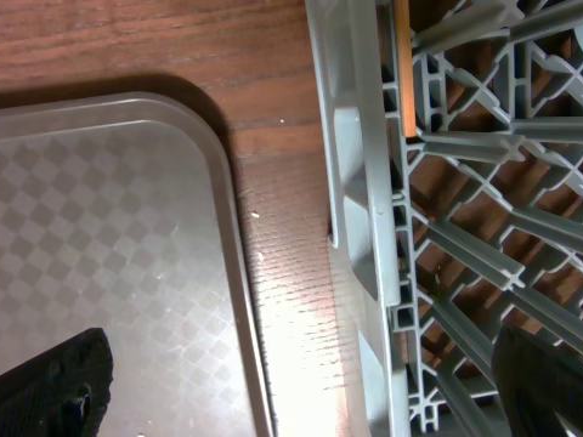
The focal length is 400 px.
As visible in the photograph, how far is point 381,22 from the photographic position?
0.691 feet

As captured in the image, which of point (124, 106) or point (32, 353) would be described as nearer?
point (124, 106)

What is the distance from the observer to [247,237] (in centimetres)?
24.9

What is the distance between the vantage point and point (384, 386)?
0.169 metres

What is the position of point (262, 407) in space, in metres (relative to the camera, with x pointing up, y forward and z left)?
(-0.131, 0.274, 0.020)

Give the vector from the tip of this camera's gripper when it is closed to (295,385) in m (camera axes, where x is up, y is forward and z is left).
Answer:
(-0.083, 0.182, -0.003)

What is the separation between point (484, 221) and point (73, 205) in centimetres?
25.4

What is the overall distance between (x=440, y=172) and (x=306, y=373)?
162mm

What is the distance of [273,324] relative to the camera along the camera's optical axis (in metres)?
0.265

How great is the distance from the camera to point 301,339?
269mm

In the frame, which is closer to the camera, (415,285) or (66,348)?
(66,348)

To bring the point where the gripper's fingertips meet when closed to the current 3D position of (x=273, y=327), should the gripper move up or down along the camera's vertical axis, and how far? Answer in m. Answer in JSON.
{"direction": "down", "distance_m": 0.039}

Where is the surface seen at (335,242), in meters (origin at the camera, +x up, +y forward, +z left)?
(-0.013, 0.219, -0.025)

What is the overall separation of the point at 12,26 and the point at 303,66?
16.0cm

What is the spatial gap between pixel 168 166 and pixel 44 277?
0.348 feet

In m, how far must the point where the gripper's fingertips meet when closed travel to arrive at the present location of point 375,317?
0.078

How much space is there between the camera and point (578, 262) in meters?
0.243

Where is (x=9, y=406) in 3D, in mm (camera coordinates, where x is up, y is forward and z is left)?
(-30, 64, 46)

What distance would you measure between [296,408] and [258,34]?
248mm

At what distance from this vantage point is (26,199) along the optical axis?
0.233 metres

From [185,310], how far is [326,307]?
9.3 cm

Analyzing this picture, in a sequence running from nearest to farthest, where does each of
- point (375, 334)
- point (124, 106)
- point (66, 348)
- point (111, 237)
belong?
point (66, 348)
point (375, 334)
point (124, 106)
point (111, 237)

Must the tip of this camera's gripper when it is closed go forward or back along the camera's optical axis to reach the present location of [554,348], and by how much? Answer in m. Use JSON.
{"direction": "back", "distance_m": 0.017}

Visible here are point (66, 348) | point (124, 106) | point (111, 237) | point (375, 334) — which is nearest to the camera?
point (66, 348)

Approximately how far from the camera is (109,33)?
216 millimetres

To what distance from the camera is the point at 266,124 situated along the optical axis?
23.4 cm
